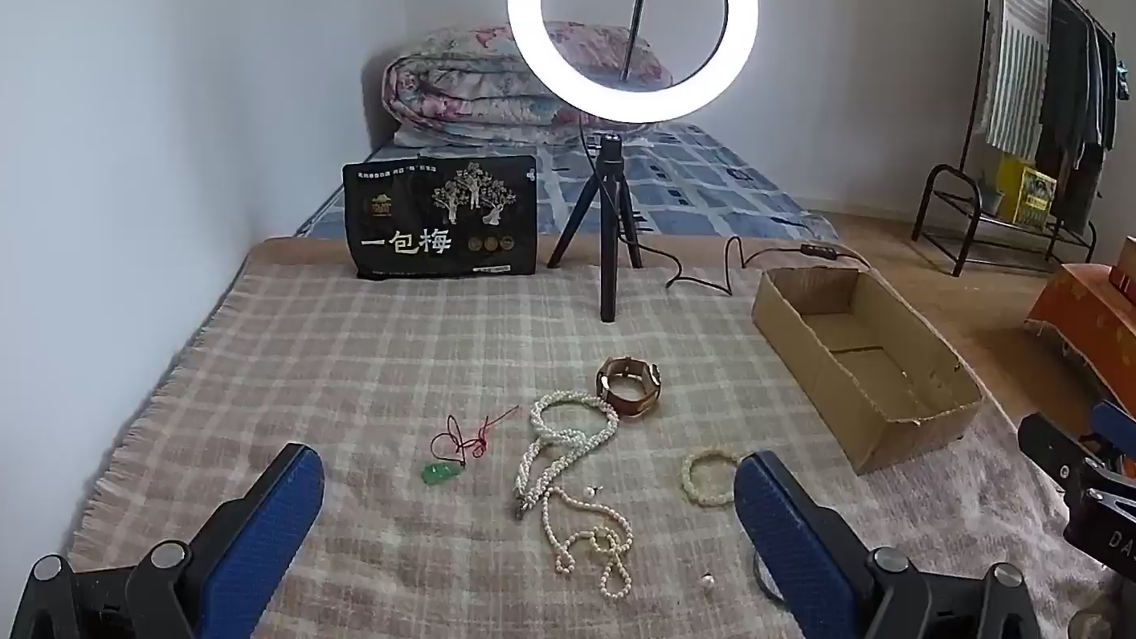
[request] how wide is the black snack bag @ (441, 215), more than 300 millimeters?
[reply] No
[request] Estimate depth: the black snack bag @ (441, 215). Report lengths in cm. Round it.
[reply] Estimated at 58 centimeters.
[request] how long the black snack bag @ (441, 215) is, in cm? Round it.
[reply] I'd say 24 centimeters.
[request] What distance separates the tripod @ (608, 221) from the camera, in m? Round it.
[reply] Its depth is about 0.54 meters.
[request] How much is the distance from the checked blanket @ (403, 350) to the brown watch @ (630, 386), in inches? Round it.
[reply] It comes to 9 inches.
